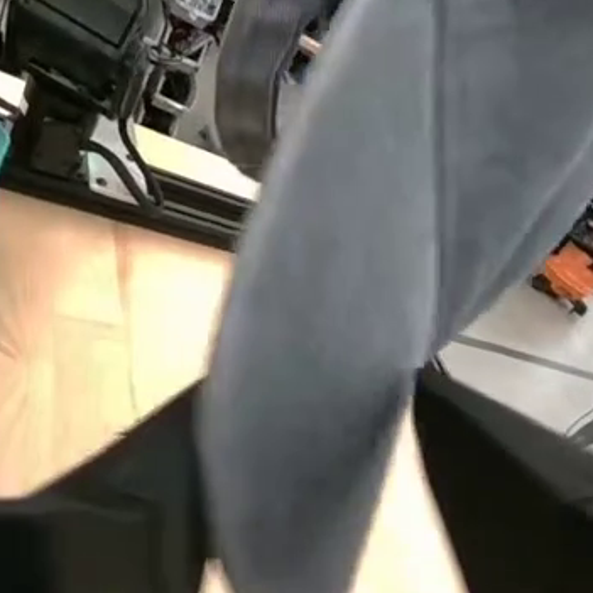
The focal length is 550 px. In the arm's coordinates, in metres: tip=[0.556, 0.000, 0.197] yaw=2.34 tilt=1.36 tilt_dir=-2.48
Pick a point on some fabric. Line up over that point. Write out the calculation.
Fabric: at (428, 186)
Spot straight below the gripper: (317, 390)
Offset right in the image ≈ -0.008 m (measured parallel to the ground, though from here the point appears right of the landing spot)
Offset up in the image ≈ -0.002 m
Image right, in the arm's axes = (cos(yaw), sin(yaw)) = (cos(2.34), sin(2.34)) = (-0.696, 0.718)
Image up, in the arm's axes = (-sin(yaw), cos(yaw)) = (-0.718, -0.696)
Move = offset right × image right + offset up × image up = -0.008 × (-0.696, 0.718) + (-0.002) × (-0.718, -0.696) = (0.007, -0.004) m
New position = tip + move = (0.556, 0.000) + (0.007, -0.004) = (0.563, -0.004) m
Distance to move = √(0.007² + (-0.004)²) = 0.008 m
Lined up before moving (within 0.02 m)? 0.008 < 0.02, so yes
